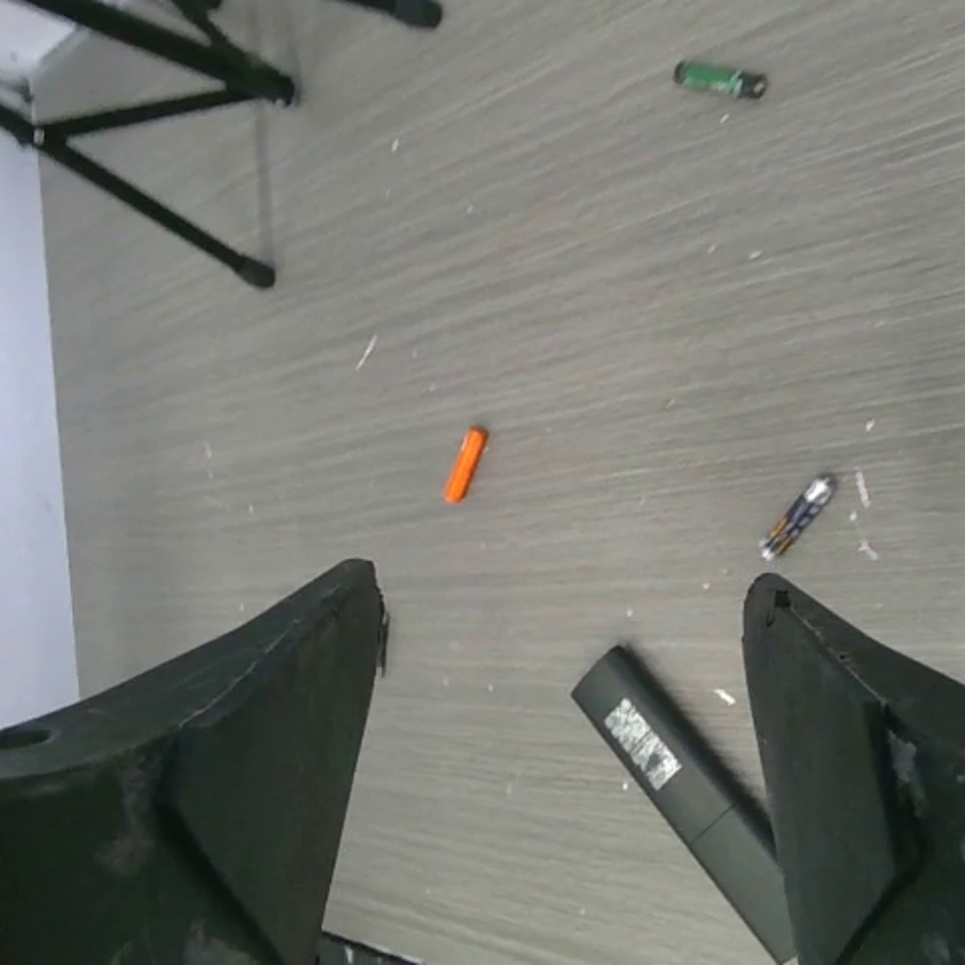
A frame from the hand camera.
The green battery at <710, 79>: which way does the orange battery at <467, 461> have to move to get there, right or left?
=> right
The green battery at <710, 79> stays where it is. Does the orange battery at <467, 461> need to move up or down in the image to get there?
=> up
